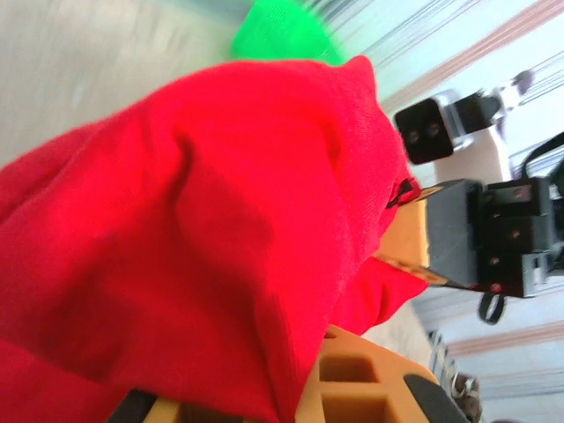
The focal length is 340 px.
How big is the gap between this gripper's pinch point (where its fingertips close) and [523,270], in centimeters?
15.9

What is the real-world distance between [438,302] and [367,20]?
0.60 meters

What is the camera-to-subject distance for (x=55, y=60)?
299mm

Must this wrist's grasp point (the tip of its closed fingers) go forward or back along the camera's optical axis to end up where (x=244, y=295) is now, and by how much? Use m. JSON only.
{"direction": "back", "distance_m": 0.027}

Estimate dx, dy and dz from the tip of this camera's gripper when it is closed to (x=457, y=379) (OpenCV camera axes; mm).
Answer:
(347, 296, 566)

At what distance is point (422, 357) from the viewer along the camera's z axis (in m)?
0.63

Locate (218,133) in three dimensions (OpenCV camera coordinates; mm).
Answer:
(-14, -17, 77)

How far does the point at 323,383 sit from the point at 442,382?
0.73 m

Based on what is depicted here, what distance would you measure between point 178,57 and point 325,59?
13.70 inches

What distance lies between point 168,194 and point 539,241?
0.20m

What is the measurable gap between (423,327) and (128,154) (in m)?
0.81

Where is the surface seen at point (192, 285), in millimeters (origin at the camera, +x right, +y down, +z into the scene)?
(-18, 16, 71)

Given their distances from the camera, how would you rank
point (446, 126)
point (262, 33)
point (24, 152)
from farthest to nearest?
point (262, 33)
point (24, 152)
point (446, 126)

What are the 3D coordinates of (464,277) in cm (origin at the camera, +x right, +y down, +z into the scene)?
(10.7, 3.9, 19.5)

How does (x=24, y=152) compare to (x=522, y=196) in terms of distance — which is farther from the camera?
(x=24, y=152)

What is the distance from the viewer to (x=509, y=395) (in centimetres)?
69.5

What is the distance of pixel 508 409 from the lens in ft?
2.30

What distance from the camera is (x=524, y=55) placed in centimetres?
57.2

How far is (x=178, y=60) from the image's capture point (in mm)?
434

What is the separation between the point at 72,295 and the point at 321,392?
0.06 metres

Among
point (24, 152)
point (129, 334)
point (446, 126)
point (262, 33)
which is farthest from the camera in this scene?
point (262, 33)

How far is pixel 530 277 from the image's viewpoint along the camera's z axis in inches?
7.28

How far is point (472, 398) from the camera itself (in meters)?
0.62

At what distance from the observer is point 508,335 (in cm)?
67.4

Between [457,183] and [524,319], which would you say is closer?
[457,183]

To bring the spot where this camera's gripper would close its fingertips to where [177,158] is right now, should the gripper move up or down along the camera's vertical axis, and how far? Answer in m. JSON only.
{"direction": "up", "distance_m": 0.046}
